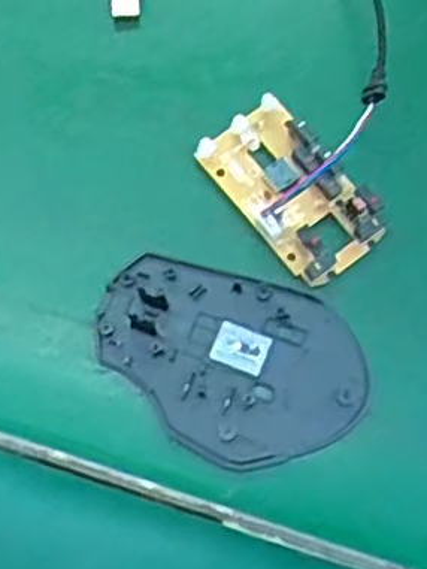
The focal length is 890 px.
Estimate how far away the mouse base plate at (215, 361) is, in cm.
35.6
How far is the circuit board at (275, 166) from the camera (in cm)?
36.9
